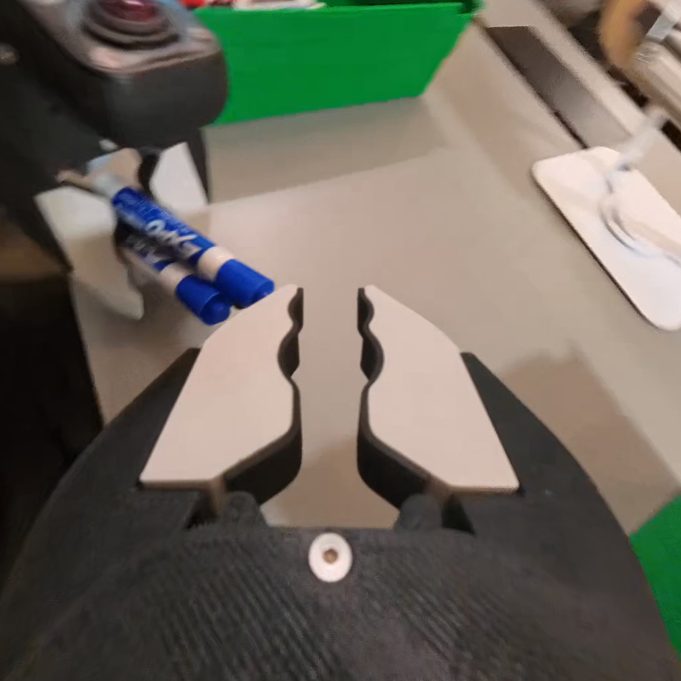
distance from the blue markers at pixel (192, 252) to the grey table at pixel (413, 252):
0.215 metres
depth reading for the green bin at pixel (321, 68):
0.308 metres
more remote of the grey table at pixel (413, 252) and the point at (444, 390):
the grey table at pixel (413, 252)
depth reading for the blue markers at pixel (192, 252):
0.168 metres
lens-to-point at (472, 521) distance:
0.063 metres
